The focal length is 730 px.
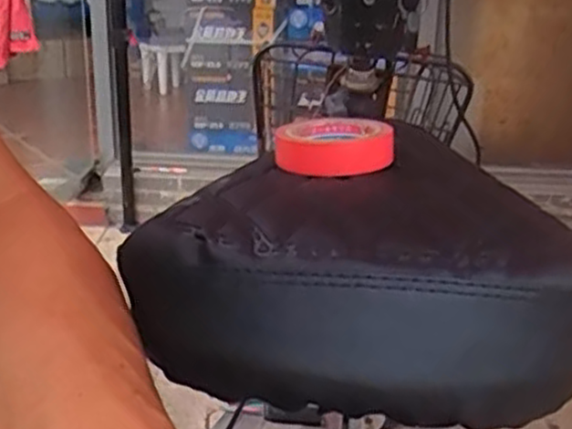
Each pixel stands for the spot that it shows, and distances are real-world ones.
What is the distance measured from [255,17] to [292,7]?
0.104m

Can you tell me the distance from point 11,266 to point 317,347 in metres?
0.121

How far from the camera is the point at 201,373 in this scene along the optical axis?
29.9cm

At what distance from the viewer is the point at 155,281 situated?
29.9 centimetres

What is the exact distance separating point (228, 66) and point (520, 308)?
6.146ft

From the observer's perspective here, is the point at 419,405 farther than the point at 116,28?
No

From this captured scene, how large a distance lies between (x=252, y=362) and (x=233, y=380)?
0.77 inches

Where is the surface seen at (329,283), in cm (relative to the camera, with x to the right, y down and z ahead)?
(1.5, 2.4, 25.4)

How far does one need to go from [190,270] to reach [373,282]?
7.0 centimetres

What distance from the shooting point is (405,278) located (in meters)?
0.251

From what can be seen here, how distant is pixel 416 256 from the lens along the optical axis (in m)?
0.257

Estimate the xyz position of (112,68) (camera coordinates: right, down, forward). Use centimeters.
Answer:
(-48.4, -40.9, 205.4)

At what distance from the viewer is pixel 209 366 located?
29.0cm

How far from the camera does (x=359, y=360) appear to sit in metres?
0.249

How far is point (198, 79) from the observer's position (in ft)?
6.867

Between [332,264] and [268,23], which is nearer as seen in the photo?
[332,264]

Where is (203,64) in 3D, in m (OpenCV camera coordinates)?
(-0.231, -0.422, 2.064)

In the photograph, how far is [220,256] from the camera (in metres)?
0.268

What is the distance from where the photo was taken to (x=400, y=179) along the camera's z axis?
0.330 m

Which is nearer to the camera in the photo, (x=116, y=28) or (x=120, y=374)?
(x=120, y=374)

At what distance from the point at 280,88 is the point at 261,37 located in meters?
0.770
